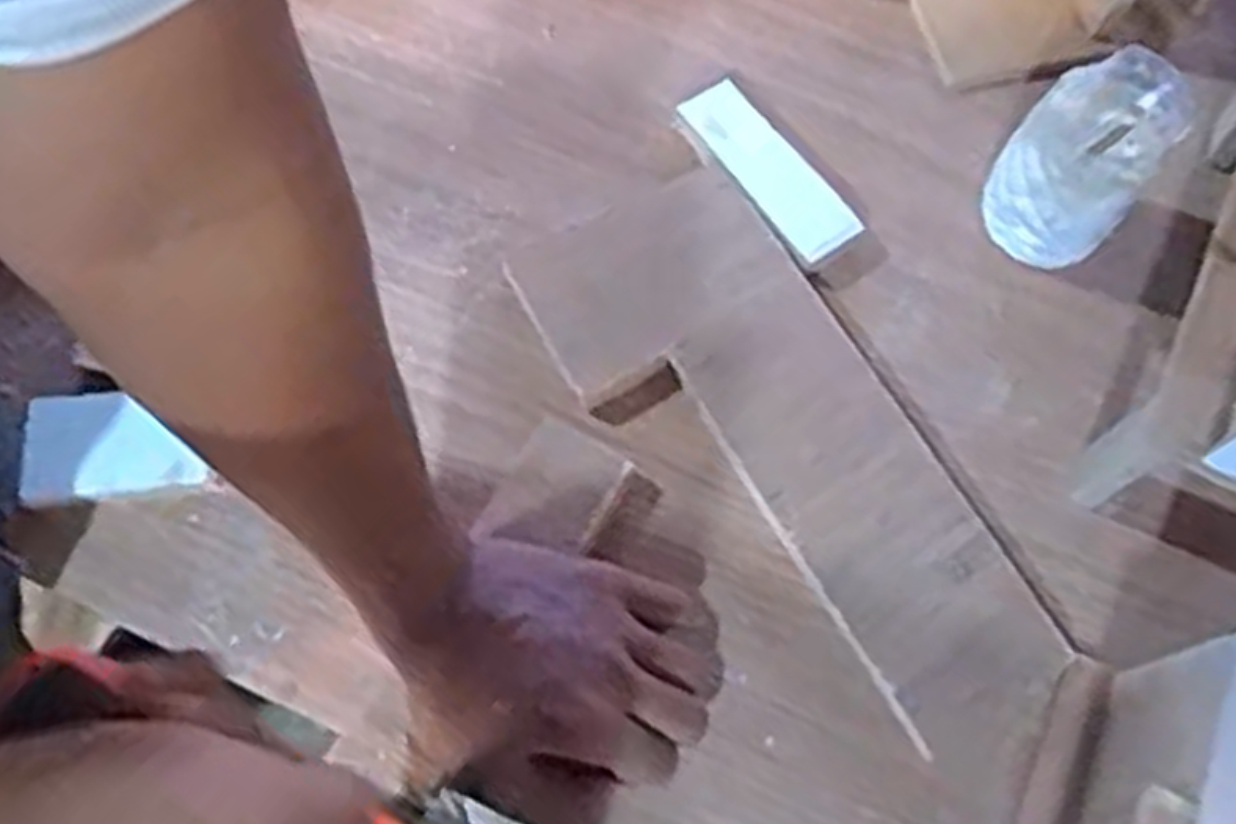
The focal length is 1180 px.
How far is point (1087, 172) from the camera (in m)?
0.536
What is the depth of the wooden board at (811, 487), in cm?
54.1
